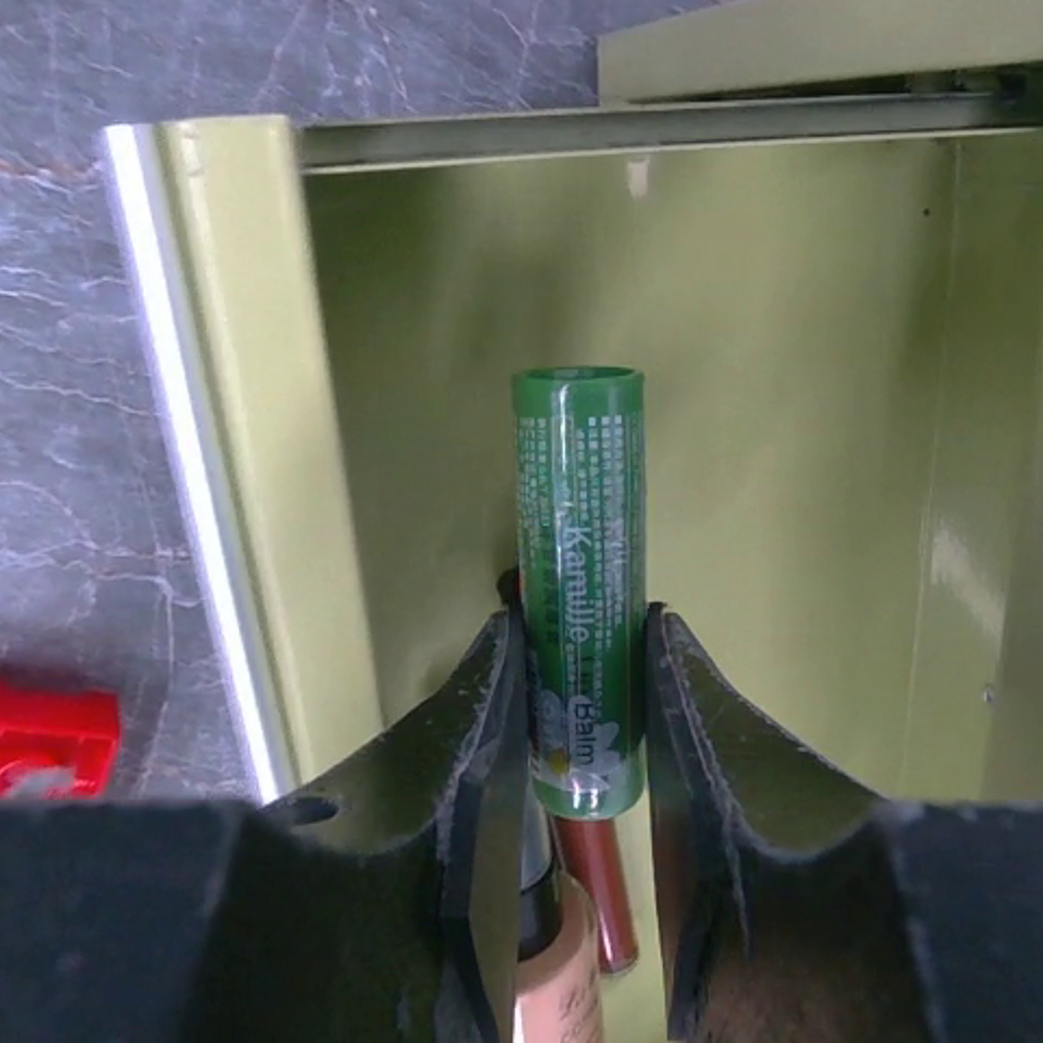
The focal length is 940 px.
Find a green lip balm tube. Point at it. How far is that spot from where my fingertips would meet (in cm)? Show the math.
Where the fingertips would meet: pixel (589, 630), depth ≈ 15.0 cm
Green lip balm tube: pixel (579, 522), depth ≈ 12.6 cm
Ahead = object depth − fingertip depth = 12.6 − 15.0 = -2.4 cm
Right of the fingertips ≈ -0.1 cm
Down from the fingertips ≈ -1.7 cm
Total distance = √(ahead² + right² + down²) = √((-2.4)² + (-0.1)² + (-1.7)²) = 2.9 cm
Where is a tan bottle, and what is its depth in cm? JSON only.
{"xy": [563, 978], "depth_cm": 18.2}
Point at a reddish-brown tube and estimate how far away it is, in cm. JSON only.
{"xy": [611, 924], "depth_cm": 20.3}
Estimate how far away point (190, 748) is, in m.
0.250
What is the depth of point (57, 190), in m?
0.196
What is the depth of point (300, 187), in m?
0.096
